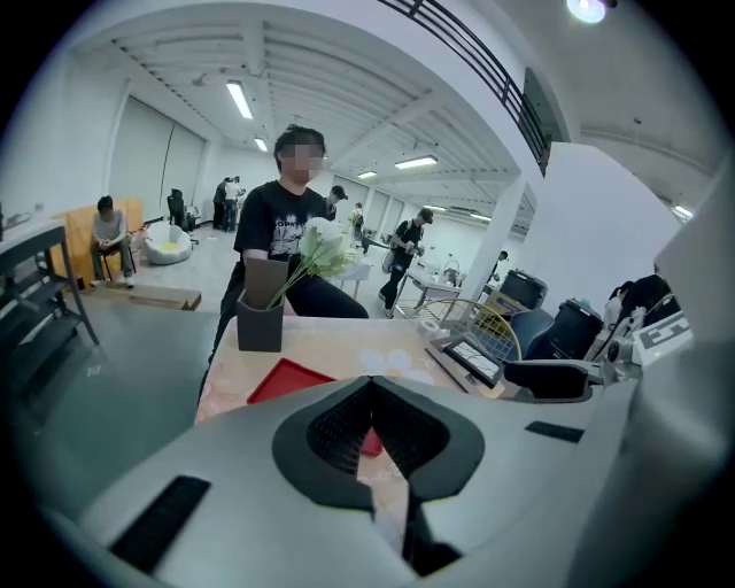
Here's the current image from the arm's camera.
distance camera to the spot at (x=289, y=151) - 0.539 meters.
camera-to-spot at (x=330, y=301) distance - 0.755 meters.
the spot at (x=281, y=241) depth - 0.673 meters.
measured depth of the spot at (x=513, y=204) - 1.823 meters.
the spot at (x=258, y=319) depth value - 0.269 meters.
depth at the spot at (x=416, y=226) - 2.299 meters.
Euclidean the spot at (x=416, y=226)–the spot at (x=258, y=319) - 2.411 meters.
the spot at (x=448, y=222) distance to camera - 4.799 meters.
